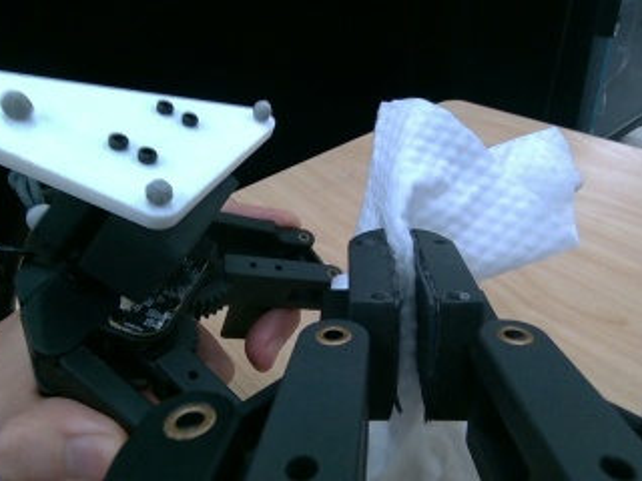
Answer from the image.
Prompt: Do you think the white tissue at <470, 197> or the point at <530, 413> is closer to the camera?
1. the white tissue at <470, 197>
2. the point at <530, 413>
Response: 2.

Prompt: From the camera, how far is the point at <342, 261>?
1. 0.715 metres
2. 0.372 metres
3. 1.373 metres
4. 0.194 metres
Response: 2.

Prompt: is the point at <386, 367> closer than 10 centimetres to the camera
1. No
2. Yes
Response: 2.

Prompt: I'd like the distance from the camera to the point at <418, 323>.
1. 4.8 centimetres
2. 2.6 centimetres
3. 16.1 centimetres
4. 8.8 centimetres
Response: 4.

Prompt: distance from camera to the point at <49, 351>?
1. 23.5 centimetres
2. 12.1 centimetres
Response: 2.

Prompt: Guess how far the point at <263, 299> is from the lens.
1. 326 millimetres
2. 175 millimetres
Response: 2.

